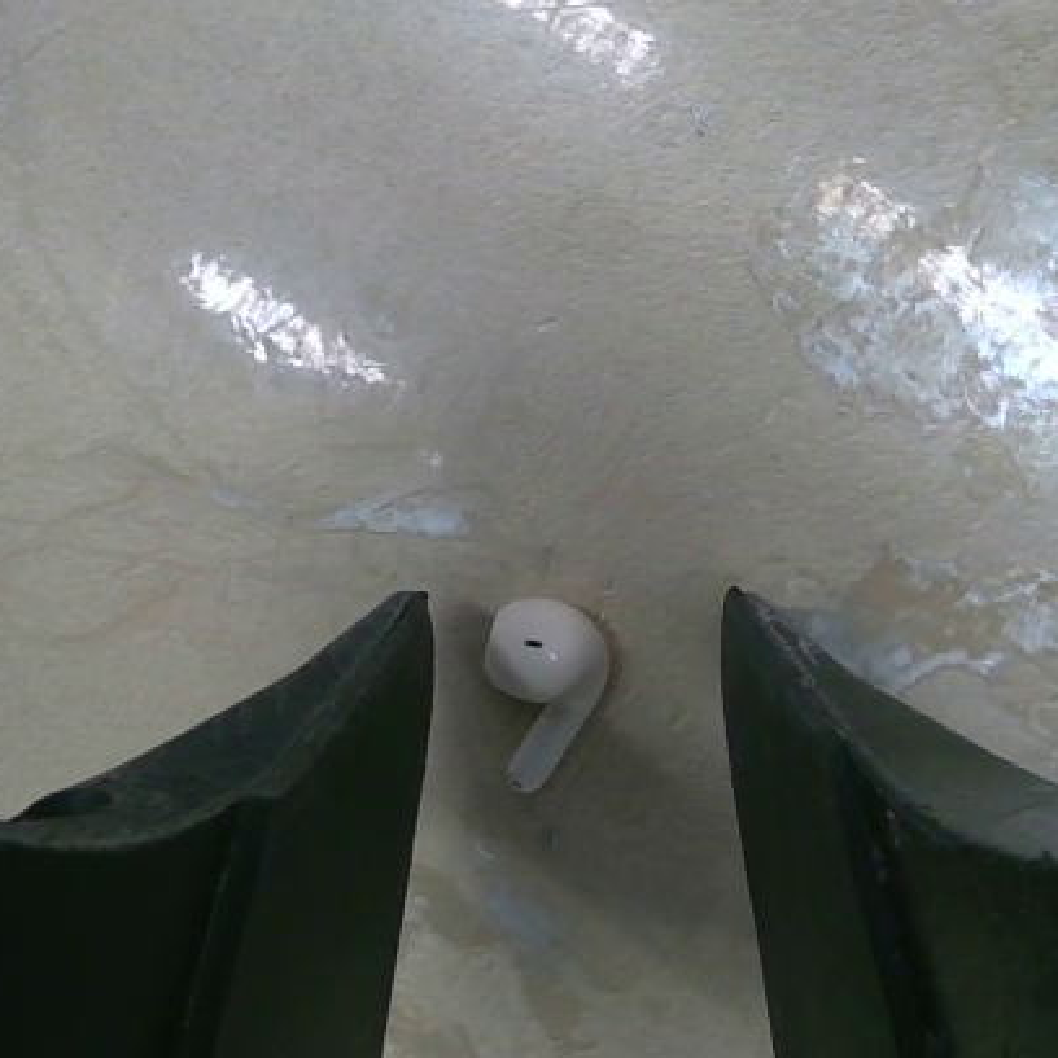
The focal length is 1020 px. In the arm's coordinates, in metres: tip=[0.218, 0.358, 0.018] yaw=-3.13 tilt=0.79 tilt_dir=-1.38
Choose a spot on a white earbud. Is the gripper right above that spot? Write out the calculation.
White earbud: at (548, 652)
Spot straight below the gripper: (579, 608)
Error right in the image ≈ -0.004 m
Error up in the image ≈ -0.007 m
Image right, in the arm's axes = (cos(yaw), sin(yaw)) = (cos(-3.13), sin(-3.13)) = (-1.000, -0.012)
Image up, in the arm's axes = (-sin(yaw), cos(yaw)) = (0.012, -1.000)
Move = error right × image right + error up × image up = -0.004 × (-1.000, -0.012) + (-0.007) × (0.012, -1.000) = (0.004, 0.007) m
Target = tip + move = (0.218, 0.358) + (0.004, 0.007) = (0.222, 0.365) m
Distance to move = √(0.004² + 0.007²) = 0.008 m
Lined up (within 0.02 m)? 0.008 < 0.02, so yes
